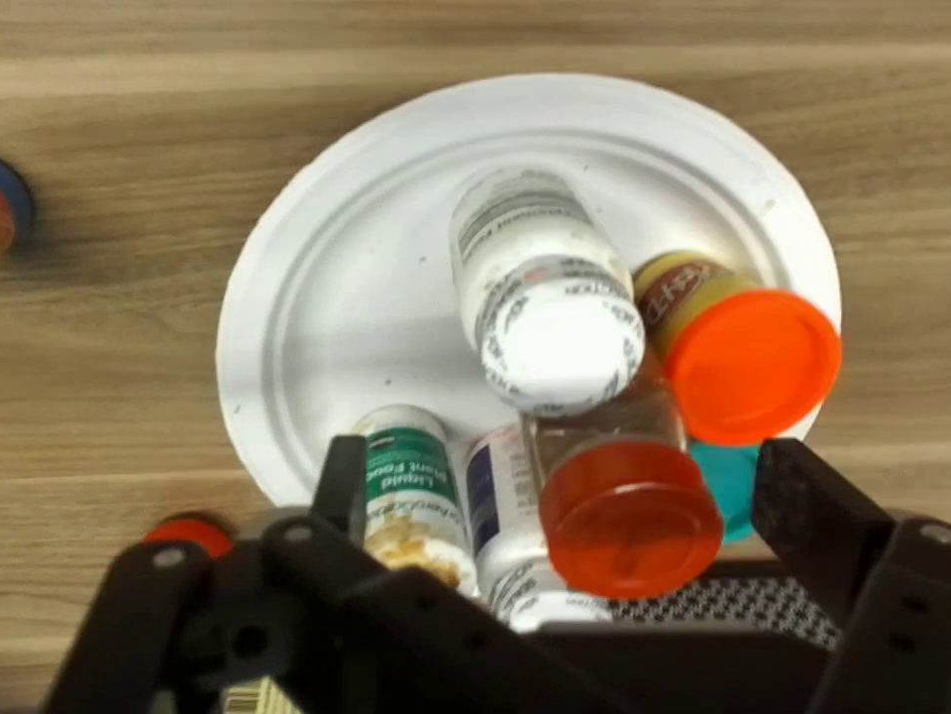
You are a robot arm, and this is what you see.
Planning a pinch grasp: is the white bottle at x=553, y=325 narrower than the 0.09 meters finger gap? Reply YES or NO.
YES
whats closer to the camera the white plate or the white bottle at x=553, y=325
the white bottle
